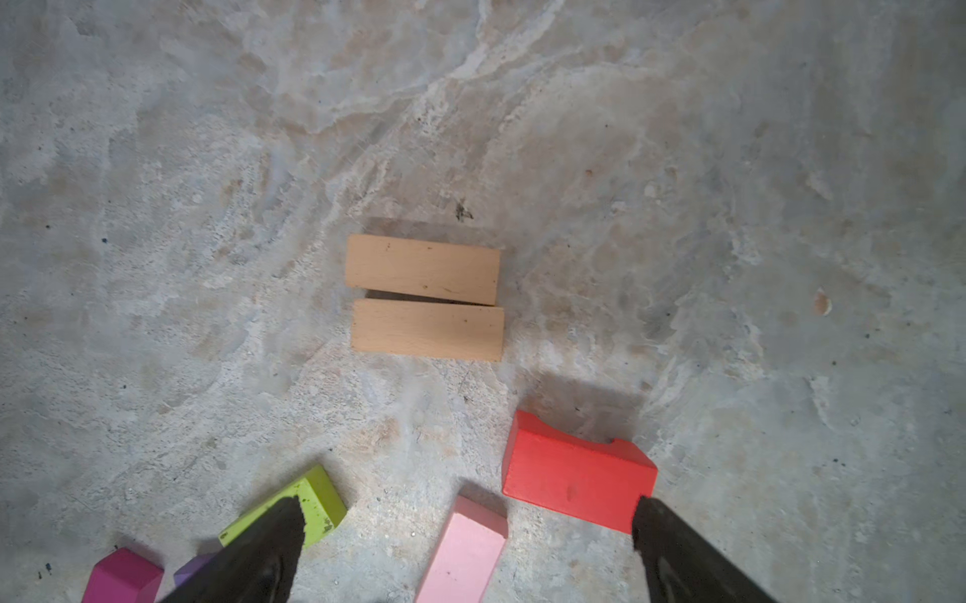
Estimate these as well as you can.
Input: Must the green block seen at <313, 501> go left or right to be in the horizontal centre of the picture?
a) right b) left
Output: a
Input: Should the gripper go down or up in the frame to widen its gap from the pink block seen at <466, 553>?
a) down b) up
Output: b
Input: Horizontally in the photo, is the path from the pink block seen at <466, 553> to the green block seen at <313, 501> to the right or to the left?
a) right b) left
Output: b
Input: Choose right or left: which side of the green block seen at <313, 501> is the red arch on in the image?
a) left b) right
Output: b
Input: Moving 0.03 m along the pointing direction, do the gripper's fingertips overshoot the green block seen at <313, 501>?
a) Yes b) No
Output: b
